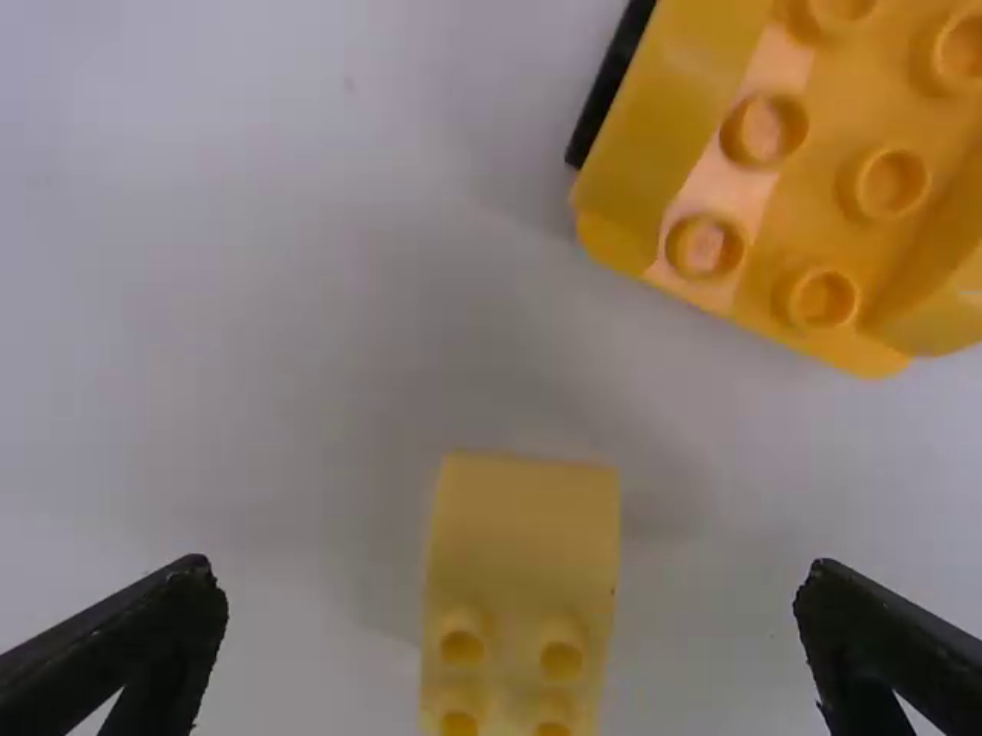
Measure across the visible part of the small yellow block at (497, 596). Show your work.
True size ~ 3.0 cm
Edges: (424, 592), (616, 603)
Apparent size = sqrt((616 - 424)**2 + (603 - 592)**2) = 192 px
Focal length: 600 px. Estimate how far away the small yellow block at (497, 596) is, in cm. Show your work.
Depth = focal length * true size / apparent size = 600 * 3.0 / 192 = 9.4 cm
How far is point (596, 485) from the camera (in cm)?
10.0
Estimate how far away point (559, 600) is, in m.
0.09
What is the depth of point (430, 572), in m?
0.09
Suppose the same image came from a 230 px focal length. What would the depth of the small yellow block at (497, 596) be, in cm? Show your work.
Depth = focal length * true size / apparent size = 230 * 3.0 / 192 = 3.6 cm
